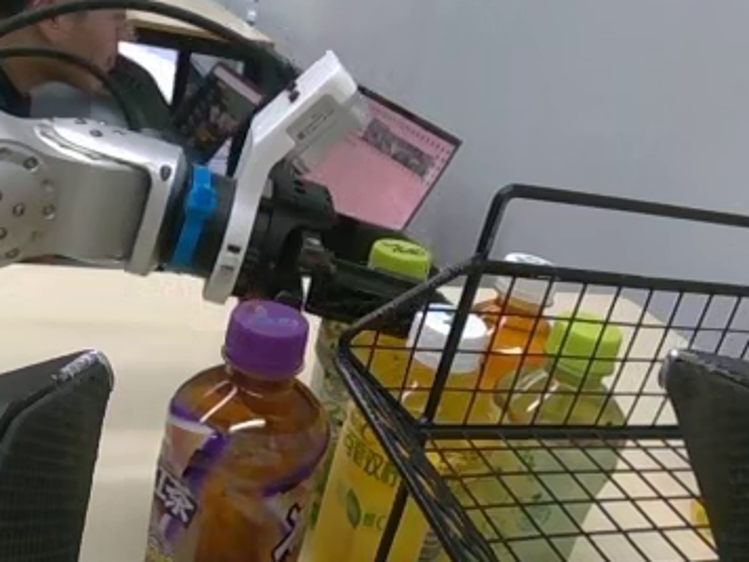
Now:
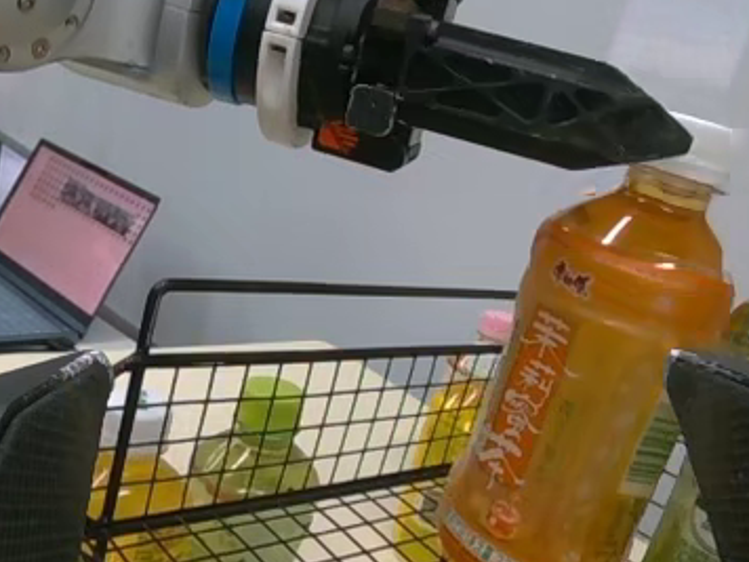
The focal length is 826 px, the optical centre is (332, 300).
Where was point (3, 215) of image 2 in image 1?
hidden
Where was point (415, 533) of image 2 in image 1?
hidden
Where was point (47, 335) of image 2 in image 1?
hidden
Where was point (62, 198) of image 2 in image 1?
[365, 138]
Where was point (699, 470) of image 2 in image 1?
on the gripper
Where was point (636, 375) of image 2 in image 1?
out of view
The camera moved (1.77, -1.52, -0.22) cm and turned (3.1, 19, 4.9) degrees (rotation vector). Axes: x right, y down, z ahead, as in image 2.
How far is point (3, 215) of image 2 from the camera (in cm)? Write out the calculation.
Same point in image 1: hidden, so can't triangulate
Depth by eye ~ 120.0 cm
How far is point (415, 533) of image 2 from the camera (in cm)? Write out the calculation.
Same point in image 1: hidden, so can't triangulate
Depth by eye ~ 52.8 cm
